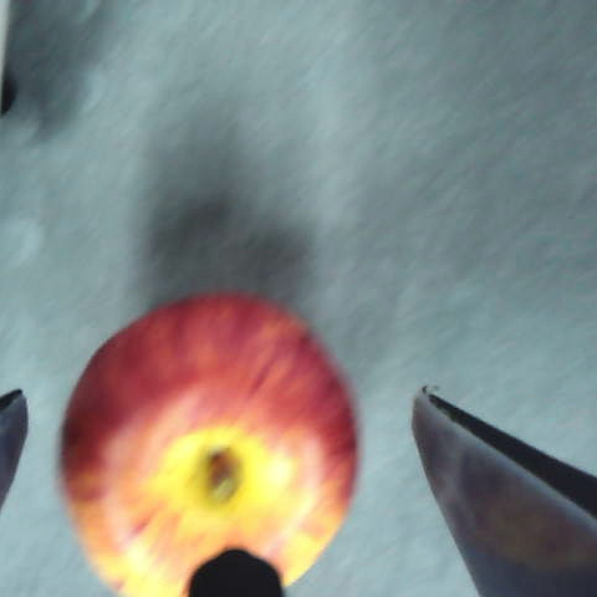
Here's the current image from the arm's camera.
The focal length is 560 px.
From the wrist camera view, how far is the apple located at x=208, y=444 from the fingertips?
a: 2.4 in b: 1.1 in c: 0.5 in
c
